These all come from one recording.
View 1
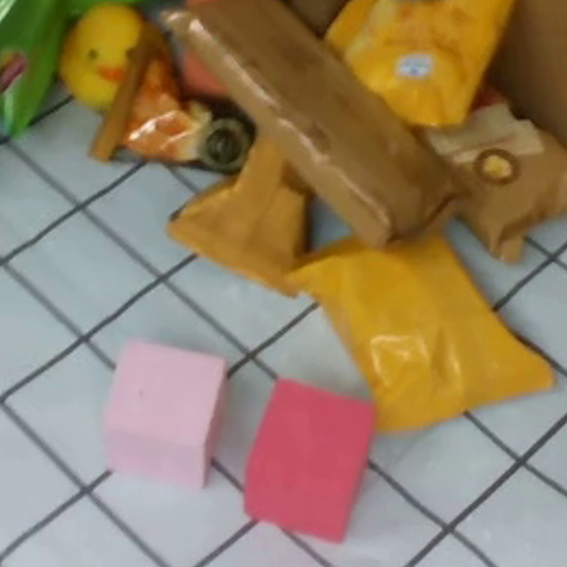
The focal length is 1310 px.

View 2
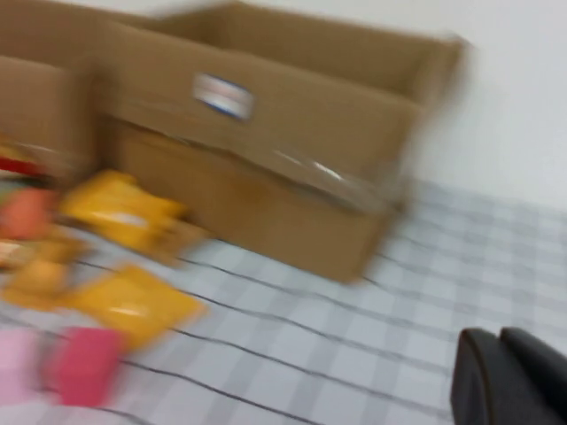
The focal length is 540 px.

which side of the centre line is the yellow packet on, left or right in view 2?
Left.
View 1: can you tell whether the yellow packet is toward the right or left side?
Right.
